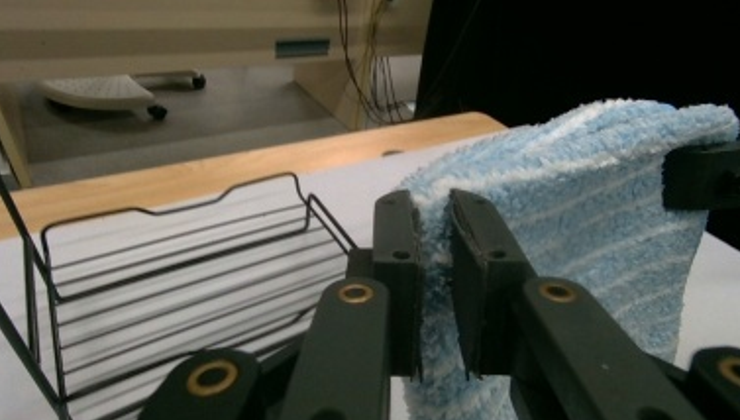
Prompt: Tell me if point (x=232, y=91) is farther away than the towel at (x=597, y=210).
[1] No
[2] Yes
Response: 2

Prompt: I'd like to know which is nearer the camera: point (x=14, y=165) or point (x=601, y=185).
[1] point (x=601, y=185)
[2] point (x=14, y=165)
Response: 1

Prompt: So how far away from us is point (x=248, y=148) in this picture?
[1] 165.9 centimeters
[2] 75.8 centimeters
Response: 1

